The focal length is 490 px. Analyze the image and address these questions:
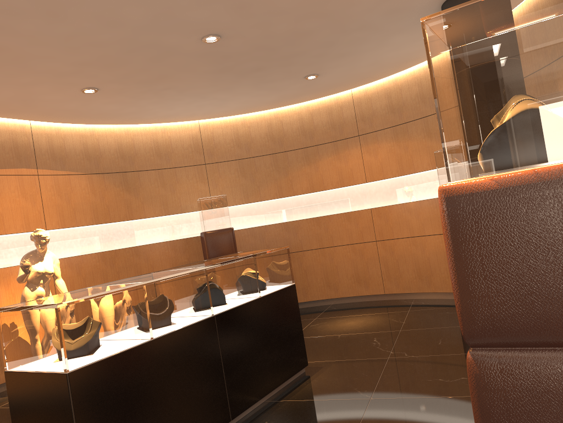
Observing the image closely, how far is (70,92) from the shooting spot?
5603 mm

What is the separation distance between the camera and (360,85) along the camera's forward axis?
7.40 meters

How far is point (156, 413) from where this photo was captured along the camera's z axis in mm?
3062

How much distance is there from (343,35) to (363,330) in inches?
134

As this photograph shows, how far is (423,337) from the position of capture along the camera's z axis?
17.1 ft

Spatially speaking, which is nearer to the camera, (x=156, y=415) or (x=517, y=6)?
(x=517, y=6)

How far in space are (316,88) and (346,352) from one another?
3.87 metres

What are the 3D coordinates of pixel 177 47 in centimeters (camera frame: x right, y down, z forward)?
(-102, -160, 478)

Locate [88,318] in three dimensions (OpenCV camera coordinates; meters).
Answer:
(-1.09, 0.61, 2.76)

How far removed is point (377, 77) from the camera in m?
7.09

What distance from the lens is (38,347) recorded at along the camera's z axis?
8.92 ft

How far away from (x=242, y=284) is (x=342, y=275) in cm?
407

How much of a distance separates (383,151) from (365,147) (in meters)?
0.30

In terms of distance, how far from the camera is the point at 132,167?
7.56 metres

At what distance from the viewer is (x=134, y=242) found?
7461 mm

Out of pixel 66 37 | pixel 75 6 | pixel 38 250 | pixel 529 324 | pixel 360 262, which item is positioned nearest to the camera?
pixel 529 324

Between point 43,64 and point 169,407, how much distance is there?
3.44 metres

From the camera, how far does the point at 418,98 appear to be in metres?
6.92

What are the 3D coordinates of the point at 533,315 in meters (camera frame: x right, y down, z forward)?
(0.68, 0.28, 1.32)

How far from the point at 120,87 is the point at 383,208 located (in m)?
4.13

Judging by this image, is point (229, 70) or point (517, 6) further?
point (229, 70)

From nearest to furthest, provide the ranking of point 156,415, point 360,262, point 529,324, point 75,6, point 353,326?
point 529,324
point 156,415
point 75,6
point 353,326
point 360,262

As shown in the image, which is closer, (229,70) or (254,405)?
(254,405)
